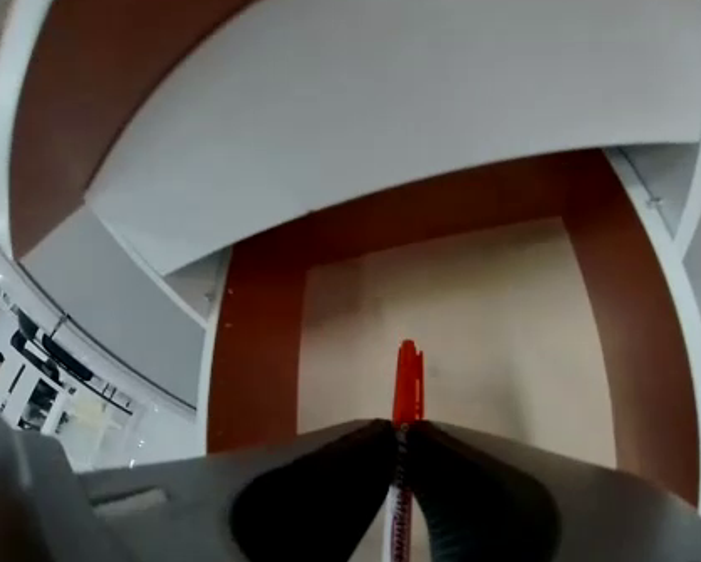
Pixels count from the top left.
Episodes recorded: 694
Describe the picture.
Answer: A gripper with dark fingertips holds a red-capped marker over an open drawer with brown sides and a pale bottom.
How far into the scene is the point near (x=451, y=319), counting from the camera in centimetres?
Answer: About 20.9 centimeters
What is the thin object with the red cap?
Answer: A marker pen
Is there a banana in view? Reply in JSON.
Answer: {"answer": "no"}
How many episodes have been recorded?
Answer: 694 episodes have been recorded.
